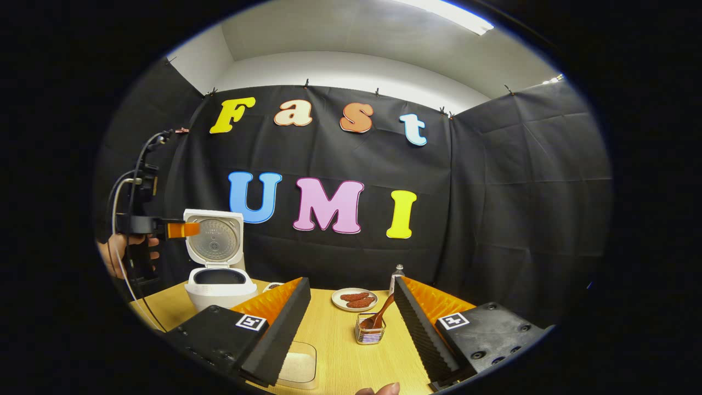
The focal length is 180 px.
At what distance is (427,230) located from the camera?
3.413 feet

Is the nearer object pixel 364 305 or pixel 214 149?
pixel 364 305

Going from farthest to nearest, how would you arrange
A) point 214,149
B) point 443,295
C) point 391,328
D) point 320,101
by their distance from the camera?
point 320,101
point 214,149
point 391,328
point 443,295

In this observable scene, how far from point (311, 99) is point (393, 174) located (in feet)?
2.47

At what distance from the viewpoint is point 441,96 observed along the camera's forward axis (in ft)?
4.05

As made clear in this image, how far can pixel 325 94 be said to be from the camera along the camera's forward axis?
0.95 meters

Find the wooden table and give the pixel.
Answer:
[340, 351]

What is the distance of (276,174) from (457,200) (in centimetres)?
114.6

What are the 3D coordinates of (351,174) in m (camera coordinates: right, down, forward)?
(-0.002, -0.169, 0.954)

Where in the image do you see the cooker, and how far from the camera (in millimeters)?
[220, 288], 312 millimeters

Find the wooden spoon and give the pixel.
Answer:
(379, 314)

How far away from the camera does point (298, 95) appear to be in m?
0.91

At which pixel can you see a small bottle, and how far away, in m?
(397, 272), 0.711 m

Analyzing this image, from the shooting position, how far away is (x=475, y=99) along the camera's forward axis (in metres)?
1.34

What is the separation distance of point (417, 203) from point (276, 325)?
1.07 meters

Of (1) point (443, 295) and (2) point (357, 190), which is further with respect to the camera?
(2) point (357, 190)

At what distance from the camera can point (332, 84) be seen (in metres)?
1.03

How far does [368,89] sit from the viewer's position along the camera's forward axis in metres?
1.09

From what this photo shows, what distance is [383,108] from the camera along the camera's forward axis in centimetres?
105.8

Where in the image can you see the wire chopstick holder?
(369, 334)

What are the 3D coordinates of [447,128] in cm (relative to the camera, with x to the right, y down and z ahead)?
(79.7, -69.8, 120.1)

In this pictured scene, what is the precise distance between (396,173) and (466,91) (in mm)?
1717
